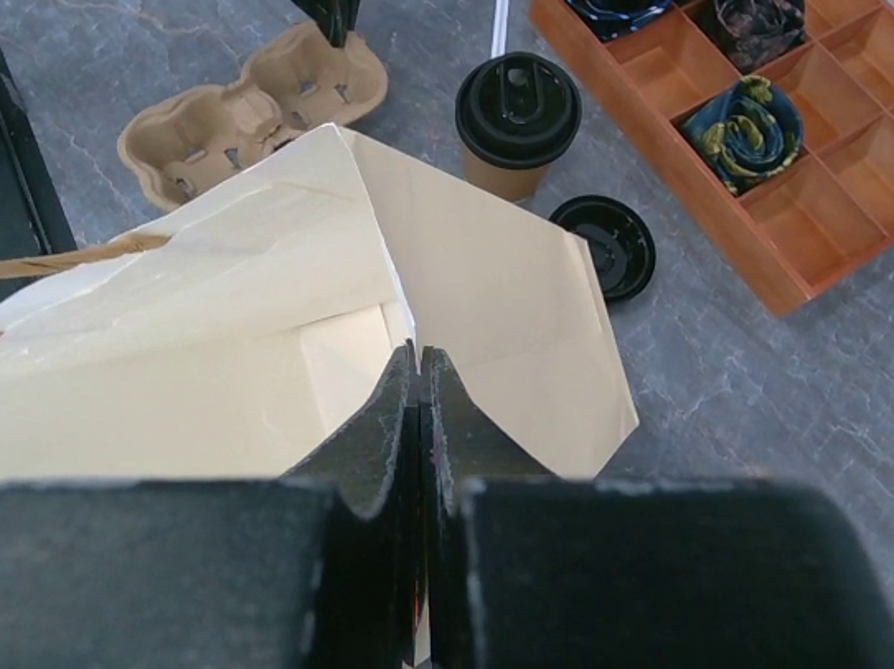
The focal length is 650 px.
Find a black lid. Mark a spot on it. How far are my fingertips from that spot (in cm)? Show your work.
Where the fingertips would meet: at (422, 365), depth ≈ 14.9 cm
Black lid: at (517, 101), depth ≈ 44.4 cm
Forward = object depth - fingertip depth = 44.4 - 14.9 = 29.5 cm
Right of the fingertips ≈ 6.1 cm
Down from the fingertips ≈ -14.1 cm
Distance = √(forward² + right² + down²) = √(29.5² + 6.1² + (-14.1)²) = 33.3 cm
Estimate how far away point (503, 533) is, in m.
0.033
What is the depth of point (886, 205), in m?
0.542
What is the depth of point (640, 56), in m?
0.581
